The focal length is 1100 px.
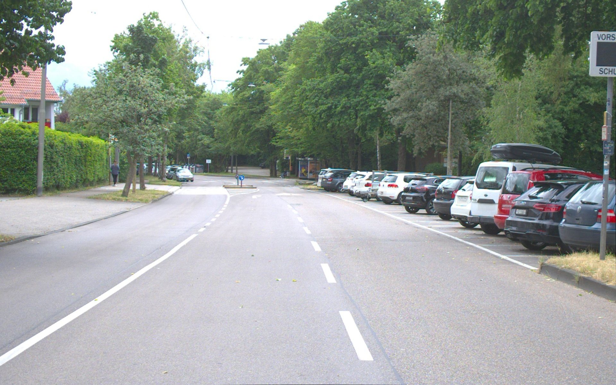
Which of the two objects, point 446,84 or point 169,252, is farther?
point 446,84

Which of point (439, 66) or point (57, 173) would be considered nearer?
point (57, 173)

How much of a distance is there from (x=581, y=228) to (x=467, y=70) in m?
40.7

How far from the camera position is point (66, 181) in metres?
53.2

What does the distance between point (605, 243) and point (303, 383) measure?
11418mm

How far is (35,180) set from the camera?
1859 inches

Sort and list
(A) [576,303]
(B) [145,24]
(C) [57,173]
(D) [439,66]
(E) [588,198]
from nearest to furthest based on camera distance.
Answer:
(A) [576,303], (E) [588,198], (C) [57,173], (B) [145,24], (D) [439,66]

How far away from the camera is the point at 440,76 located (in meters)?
58.8

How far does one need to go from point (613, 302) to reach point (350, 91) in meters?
59.8

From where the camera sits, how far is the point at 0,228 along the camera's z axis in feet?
82.4

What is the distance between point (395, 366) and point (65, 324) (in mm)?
3712

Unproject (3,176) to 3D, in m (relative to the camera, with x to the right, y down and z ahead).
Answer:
(-12.23, -0.49, 44.51)

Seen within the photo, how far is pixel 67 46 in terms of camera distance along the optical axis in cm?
2366

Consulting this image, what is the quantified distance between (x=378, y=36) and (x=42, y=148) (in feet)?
95.7

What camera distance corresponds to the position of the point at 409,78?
6912 centimetres

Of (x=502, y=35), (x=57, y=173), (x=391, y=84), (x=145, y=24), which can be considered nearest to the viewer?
(x=502, y=35)

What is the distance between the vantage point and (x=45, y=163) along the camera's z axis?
156 feet

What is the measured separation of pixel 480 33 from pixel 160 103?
2689 cm

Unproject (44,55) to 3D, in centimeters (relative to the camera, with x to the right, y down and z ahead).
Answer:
(-558, -281, 2343)

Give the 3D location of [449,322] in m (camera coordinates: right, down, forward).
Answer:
(1.41, 1.32, 10.85)

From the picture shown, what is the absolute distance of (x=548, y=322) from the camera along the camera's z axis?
10937mm

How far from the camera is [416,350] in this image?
30.2 feet

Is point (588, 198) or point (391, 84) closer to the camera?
point (588, 198)
